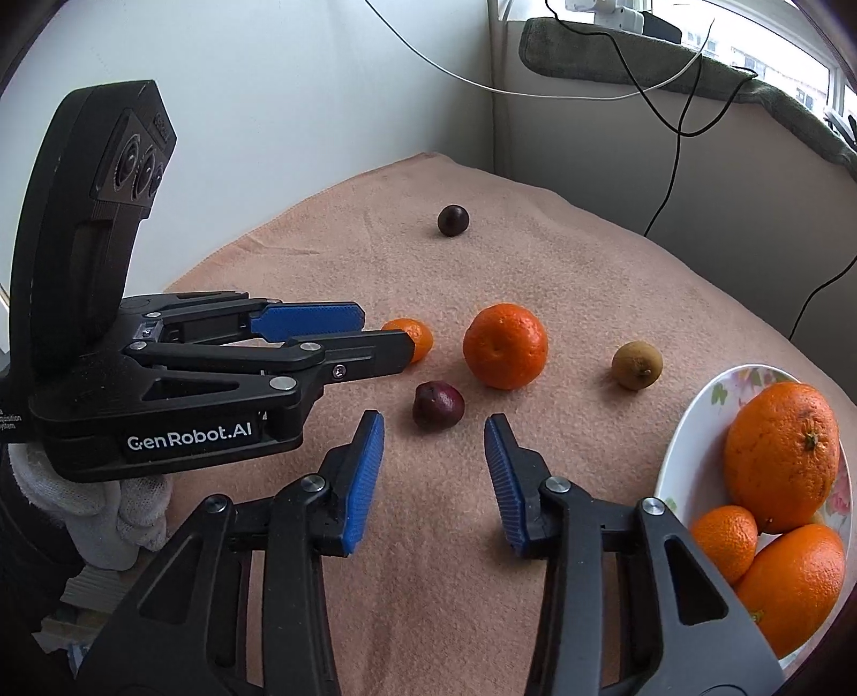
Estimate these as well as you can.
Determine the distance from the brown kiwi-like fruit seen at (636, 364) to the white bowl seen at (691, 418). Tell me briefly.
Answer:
It's about 4.1 cm.
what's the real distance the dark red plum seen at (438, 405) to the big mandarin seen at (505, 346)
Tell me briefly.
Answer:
Straight line: 3.9 cm.
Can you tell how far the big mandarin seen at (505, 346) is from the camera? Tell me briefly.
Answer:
14.3 cm from the camera.
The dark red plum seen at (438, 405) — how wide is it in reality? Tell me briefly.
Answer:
Approximately 2.4 cm.
